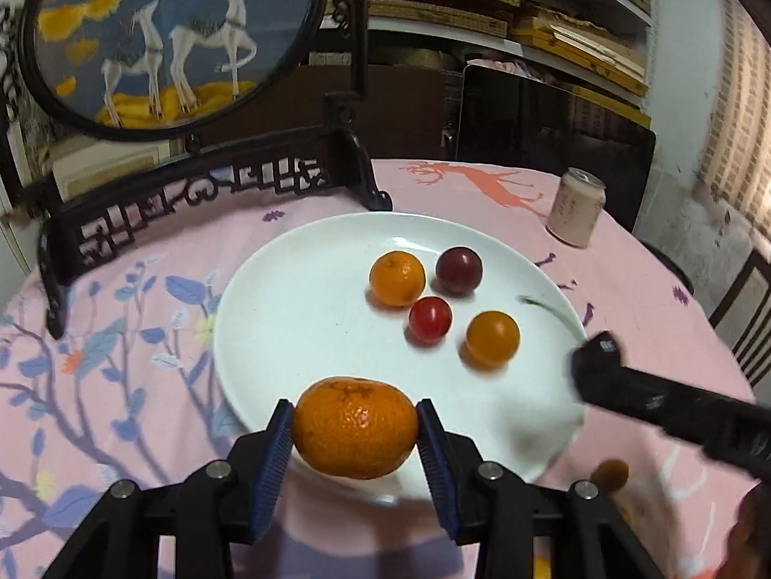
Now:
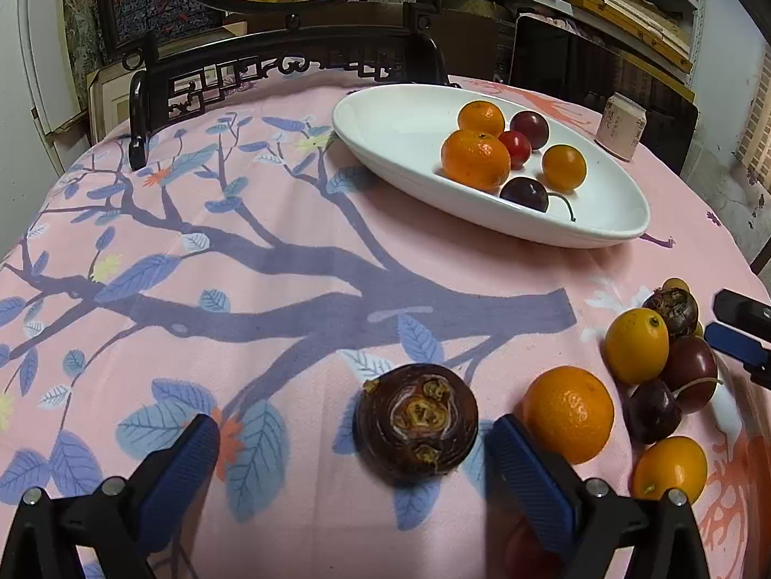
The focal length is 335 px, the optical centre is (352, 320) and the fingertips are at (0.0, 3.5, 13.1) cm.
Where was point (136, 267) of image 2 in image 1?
[67, 495]
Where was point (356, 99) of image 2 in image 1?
[251, 269]
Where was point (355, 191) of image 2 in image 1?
[237, 436]
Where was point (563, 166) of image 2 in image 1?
[491, 342]
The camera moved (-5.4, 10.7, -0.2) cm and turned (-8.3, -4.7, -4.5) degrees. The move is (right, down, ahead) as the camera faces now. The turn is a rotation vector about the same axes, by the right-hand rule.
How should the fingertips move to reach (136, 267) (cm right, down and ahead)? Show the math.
In image 1: (67, 495)
Lens distortion: too large to triangulate
Depth by eye ≈ 16.3 cm
Right of the camera ≈ -12.5 cm
Down from the camera ≈ -3.1 cm
Offset = (right, down, depth) - fingertips = (-12.5, -3.1, 16.3) - (0.0, 3.5, 13.1) = (-12.5, -6.6, 3.2) cm
Between the fingers? no
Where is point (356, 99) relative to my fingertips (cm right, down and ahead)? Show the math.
In image 1: (251, 269)
Lens distortion: too large to triangulate
Depth by eye ≈ 23.4 cm
Right of the camera ≈ 0.3 cm
Down from the camera ≈ -18.3 cm
Offset = (right, down, depth) - fingertips = (0.3, -18.3, 23.4) - (0.0, 3.5, 13.1) = (0.3, -21.8, 10.3) cm
Between the fingers? no
